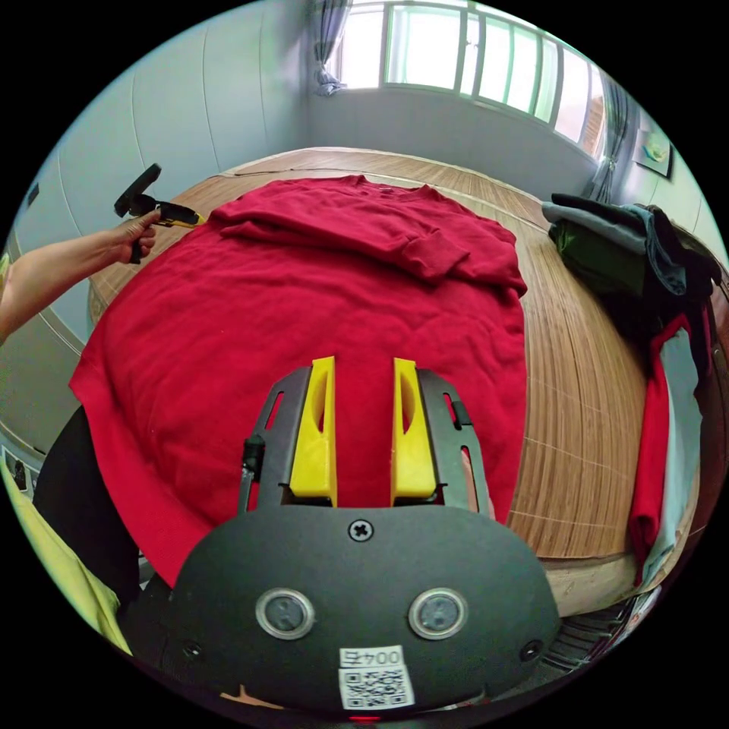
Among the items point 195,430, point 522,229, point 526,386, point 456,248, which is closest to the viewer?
point 195,430

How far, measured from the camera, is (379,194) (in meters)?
0.455

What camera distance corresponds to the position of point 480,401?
0.196m

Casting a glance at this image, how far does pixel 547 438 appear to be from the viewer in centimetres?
18.2

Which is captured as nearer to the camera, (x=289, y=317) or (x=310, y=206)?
(x=289, y=317)

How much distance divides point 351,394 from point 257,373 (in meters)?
0.097

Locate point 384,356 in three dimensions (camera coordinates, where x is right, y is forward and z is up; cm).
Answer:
(1.7, 21.4, 1.5)

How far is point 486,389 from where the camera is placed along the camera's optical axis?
0.204 metres

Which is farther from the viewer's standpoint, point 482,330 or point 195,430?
point 482,330

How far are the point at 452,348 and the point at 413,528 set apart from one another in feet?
0.686

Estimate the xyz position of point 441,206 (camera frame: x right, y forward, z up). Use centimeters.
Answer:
(19.5, 44.0, 43.3)

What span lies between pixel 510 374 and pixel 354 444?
0.192 metres

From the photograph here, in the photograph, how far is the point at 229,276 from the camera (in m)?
0.267

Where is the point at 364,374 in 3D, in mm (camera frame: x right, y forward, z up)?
(-3, 203, -3)

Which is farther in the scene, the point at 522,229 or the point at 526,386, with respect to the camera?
the point at 522,229

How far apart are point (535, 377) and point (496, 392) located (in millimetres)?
83

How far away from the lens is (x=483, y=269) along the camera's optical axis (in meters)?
0.285

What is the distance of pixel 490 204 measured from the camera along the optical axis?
0.552 metres

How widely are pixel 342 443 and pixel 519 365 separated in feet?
0.733

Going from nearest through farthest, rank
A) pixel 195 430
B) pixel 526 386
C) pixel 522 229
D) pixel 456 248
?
1. pixel 195 430
2. pixel 526 386
3. pixel 456 248
4. pixel 522 229

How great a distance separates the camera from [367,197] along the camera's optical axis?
0.437 meters

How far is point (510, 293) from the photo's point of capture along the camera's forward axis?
0.271 metres

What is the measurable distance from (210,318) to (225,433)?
15.8 cm
